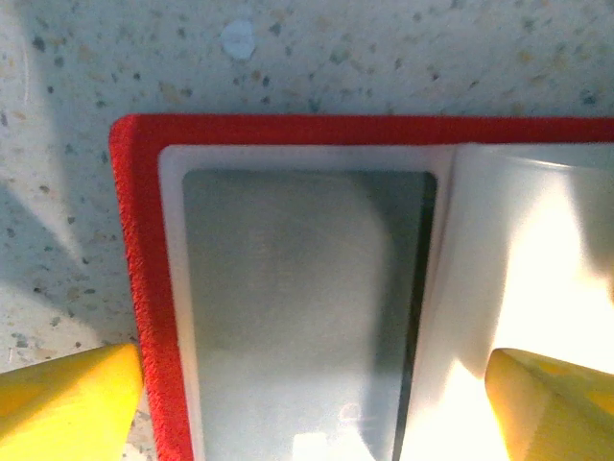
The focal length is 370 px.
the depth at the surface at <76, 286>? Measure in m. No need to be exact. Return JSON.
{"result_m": 0.09}
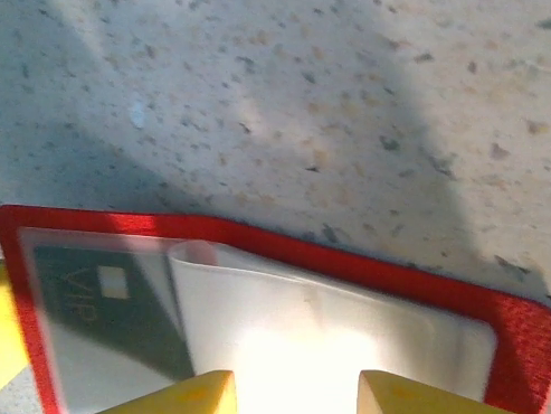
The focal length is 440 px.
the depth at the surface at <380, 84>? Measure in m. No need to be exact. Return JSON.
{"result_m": 0.09}
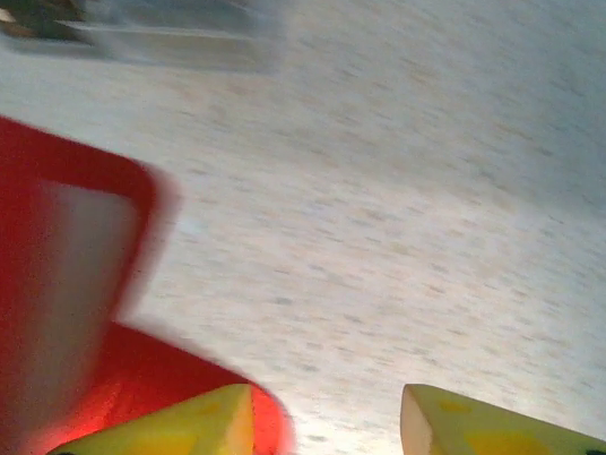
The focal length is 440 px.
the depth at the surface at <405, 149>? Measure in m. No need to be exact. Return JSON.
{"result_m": 0.23}
